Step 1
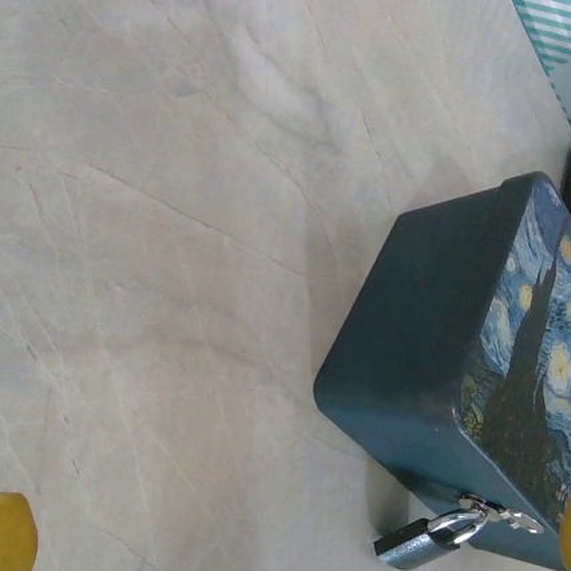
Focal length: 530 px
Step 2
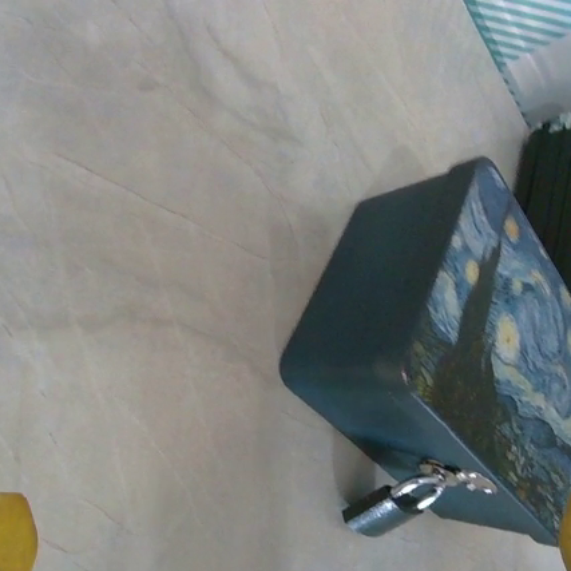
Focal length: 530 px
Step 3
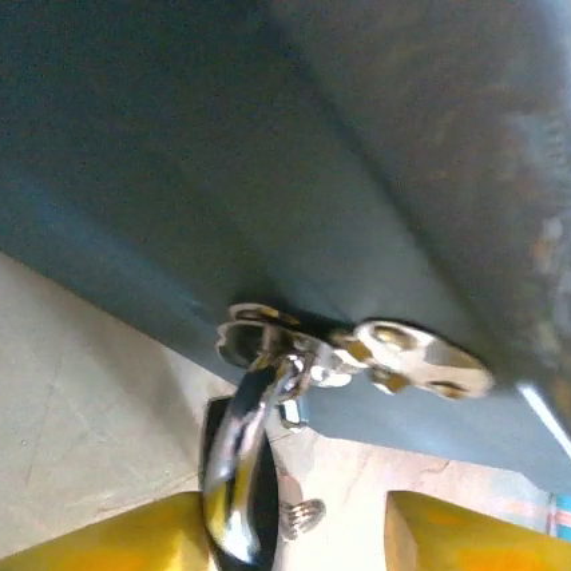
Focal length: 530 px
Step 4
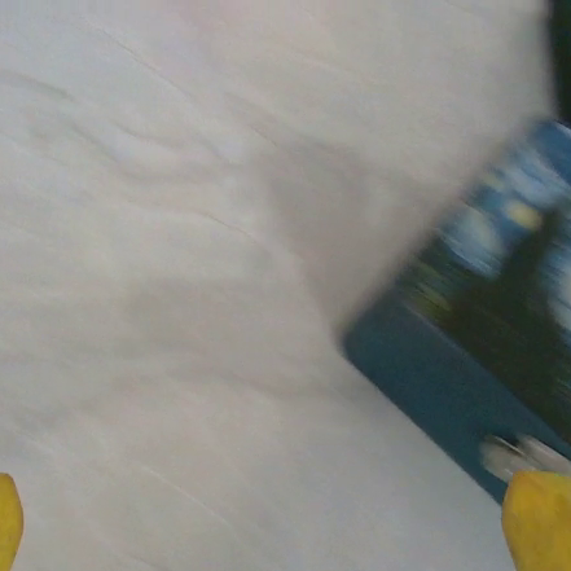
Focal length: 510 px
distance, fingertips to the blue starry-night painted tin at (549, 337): 14 centimetres
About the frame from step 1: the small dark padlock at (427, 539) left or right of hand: Right
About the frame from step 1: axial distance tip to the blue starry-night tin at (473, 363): 9 centimetres
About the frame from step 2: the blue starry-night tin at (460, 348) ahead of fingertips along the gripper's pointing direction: 12 centimetres
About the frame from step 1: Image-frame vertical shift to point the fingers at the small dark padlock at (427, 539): Down
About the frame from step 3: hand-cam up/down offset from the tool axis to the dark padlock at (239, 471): Up 2 centimetres
